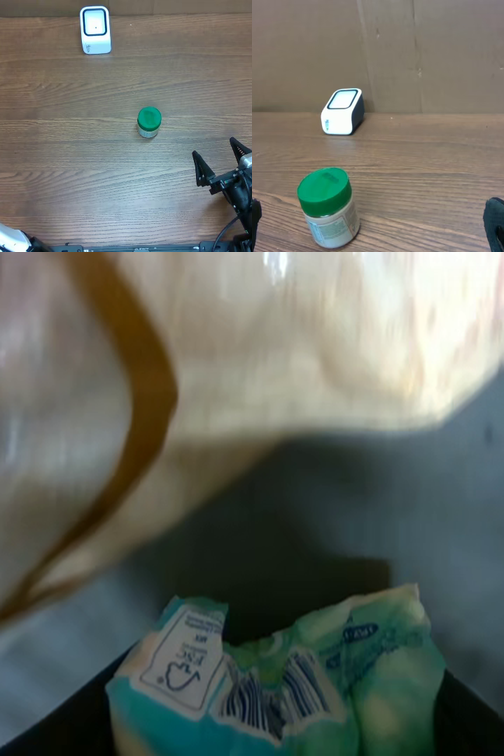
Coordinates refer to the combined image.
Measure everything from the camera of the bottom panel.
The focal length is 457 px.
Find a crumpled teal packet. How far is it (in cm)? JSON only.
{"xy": [275, 679], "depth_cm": 7.6}
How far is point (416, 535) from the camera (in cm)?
9.3
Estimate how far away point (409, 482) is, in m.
0.089
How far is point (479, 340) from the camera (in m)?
0.076
